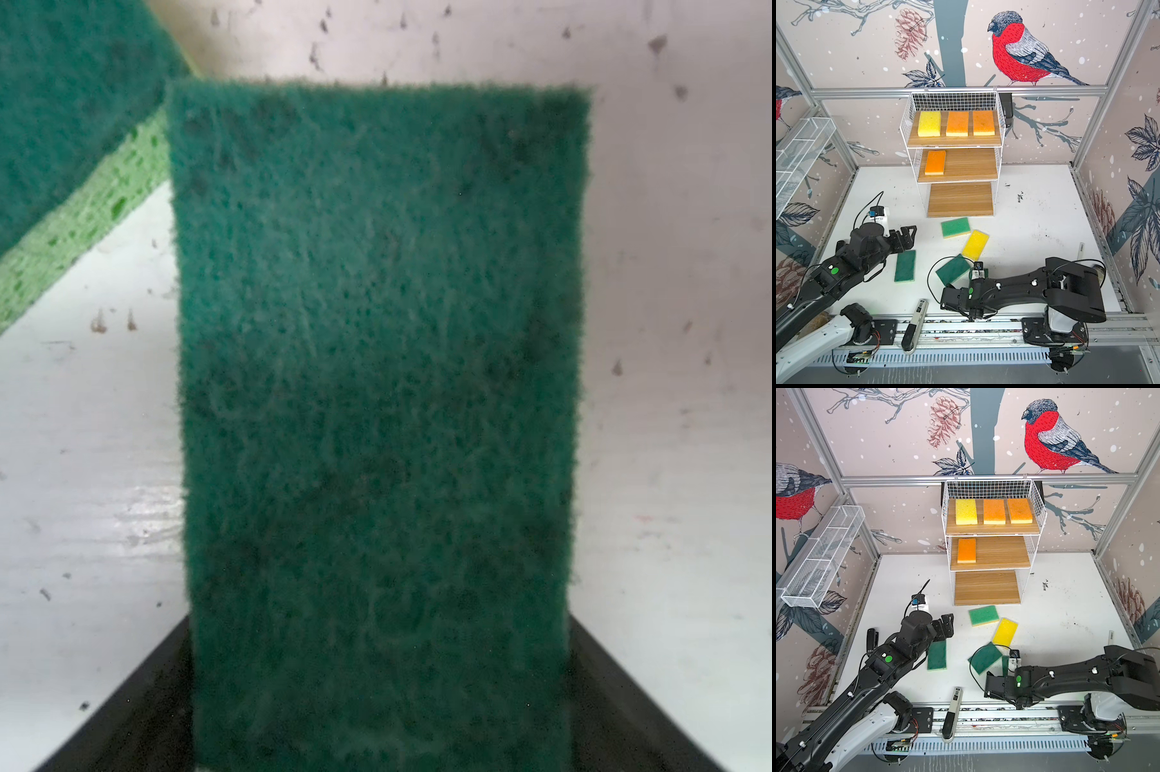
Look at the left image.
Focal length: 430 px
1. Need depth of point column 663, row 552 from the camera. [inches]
3.9
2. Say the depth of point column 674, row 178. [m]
0.091
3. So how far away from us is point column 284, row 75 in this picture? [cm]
8.4
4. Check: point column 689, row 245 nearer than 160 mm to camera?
Yep
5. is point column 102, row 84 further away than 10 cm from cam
Nope
